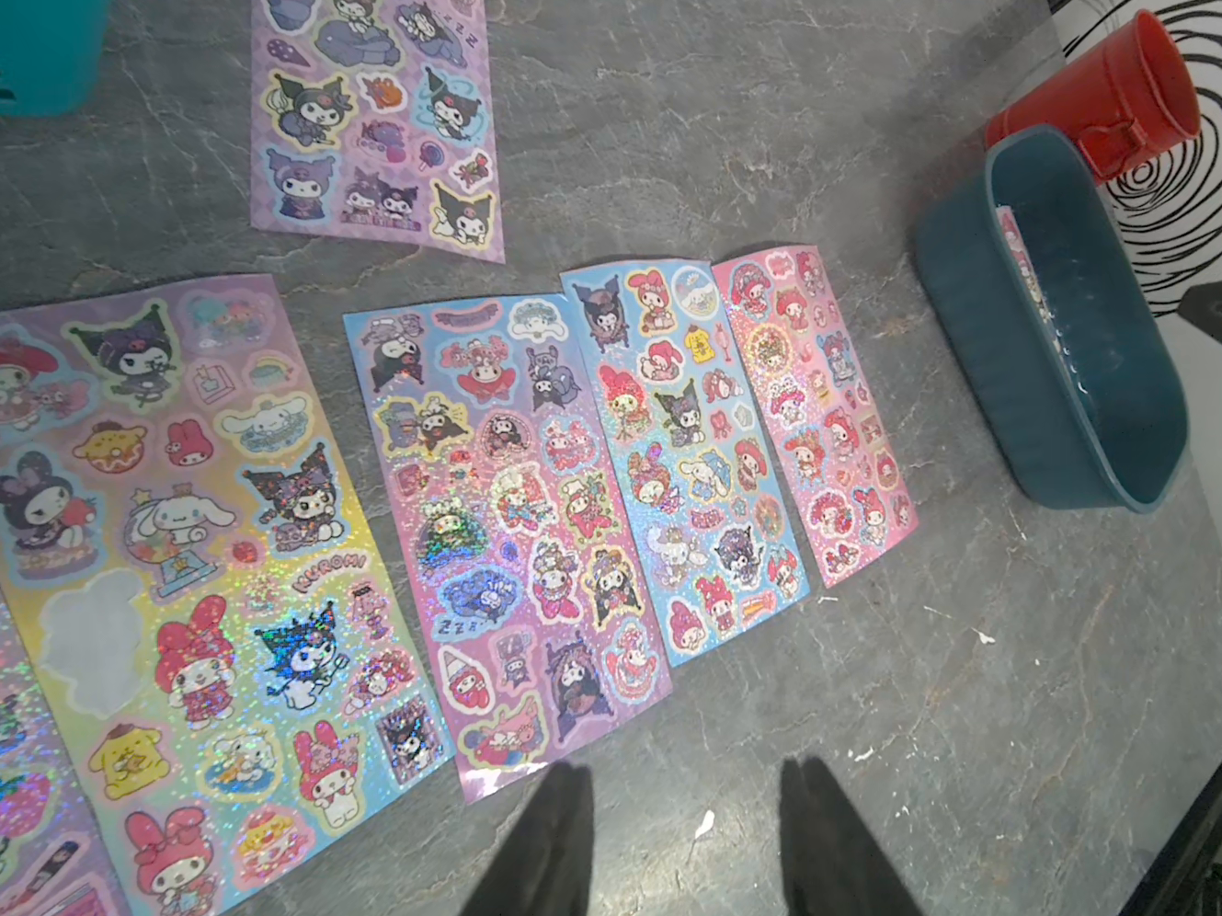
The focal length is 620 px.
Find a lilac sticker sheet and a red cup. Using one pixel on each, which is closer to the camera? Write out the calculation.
Lilac sticker sheet: at (373, 159), depth ≈ 24.1 cm
Red cup: at (1122, 97), depth ≈ 43.4 cm
Comparison: 24.1 < 43.4
Closer to the camera: lilac sticker sheet
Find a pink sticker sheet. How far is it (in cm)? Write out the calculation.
Location: (796, 347)
Edge pixels: (761, 252), (875, 559)
Apparent span = √((875 − 761)² + (559 − 252)²) = 327 px
True span ≈ 16.9 cm
Distance = focal length × true span ÷ apparent span = 620 × 16.9 ÷ 327 = 32.0 cm
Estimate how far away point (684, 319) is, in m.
0.30
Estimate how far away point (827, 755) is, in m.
0.30
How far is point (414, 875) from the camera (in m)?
0.20
